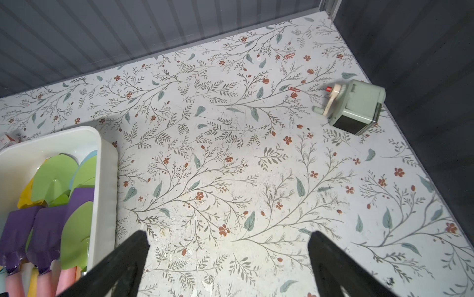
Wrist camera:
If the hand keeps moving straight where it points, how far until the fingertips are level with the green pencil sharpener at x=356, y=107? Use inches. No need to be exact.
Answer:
9 in
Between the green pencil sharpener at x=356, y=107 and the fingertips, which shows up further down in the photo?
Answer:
The fingertips
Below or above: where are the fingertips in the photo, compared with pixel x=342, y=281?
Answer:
Above
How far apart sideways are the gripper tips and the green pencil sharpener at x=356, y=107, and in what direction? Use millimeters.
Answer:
Right by 224 mm
